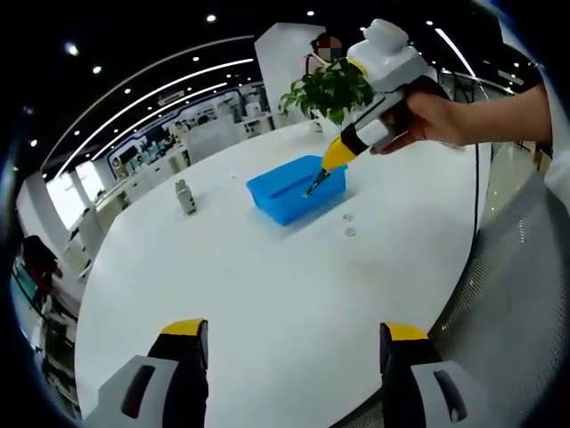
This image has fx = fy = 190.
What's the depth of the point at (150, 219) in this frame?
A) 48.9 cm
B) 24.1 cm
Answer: A
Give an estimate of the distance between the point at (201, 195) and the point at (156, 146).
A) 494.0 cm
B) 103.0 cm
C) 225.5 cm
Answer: A
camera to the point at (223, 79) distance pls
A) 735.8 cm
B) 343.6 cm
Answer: B
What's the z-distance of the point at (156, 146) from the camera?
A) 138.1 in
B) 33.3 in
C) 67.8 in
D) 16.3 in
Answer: A
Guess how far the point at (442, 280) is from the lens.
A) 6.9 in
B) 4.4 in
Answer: A
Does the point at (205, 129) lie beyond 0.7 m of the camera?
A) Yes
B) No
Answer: A
